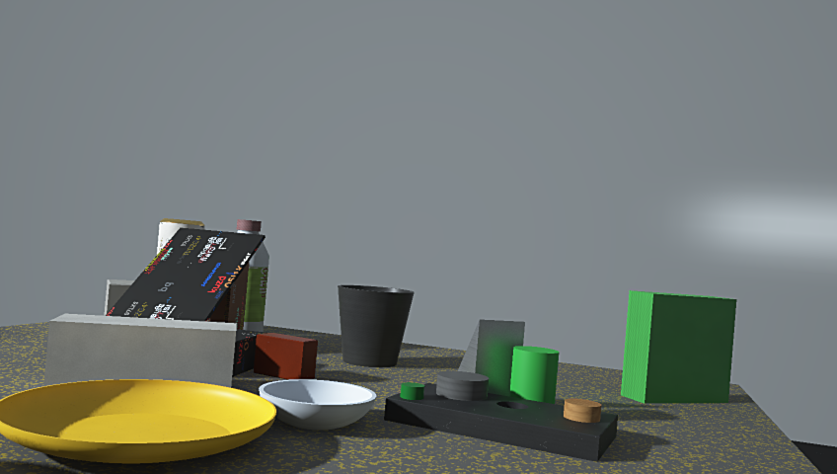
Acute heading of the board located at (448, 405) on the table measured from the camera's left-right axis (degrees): 24
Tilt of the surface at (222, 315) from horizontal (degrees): 90
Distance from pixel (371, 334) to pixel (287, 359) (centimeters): 11.7
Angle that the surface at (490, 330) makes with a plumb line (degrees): 0
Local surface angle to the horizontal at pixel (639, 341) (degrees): 90
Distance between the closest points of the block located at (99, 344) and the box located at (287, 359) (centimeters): 5.1
